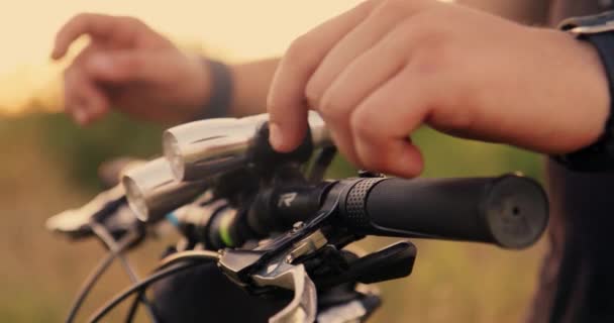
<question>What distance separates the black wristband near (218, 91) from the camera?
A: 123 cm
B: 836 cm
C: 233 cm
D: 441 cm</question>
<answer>A</answer>
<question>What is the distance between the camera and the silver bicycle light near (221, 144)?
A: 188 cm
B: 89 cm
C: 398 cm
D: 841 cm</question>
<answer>B</answer>
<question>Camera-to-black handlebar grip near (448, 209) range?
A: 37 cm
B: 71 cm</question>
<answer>B</answer>
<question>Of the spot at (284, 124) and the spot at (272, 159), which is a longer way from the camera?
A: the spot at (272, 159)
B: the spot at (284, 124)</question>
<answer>A</answer>
